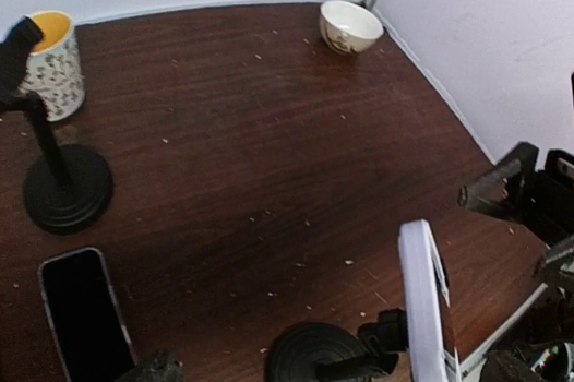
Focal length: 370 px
Which lateral direction in the image, right or left, should the flowered mug be shifted to align with the gripper?
right
To widen the gripper's gap from the phone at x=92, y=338, is a move to the left or to the right needed?
right
Answer up or down. In the frame, which way is the phone from the flowered mug?
down
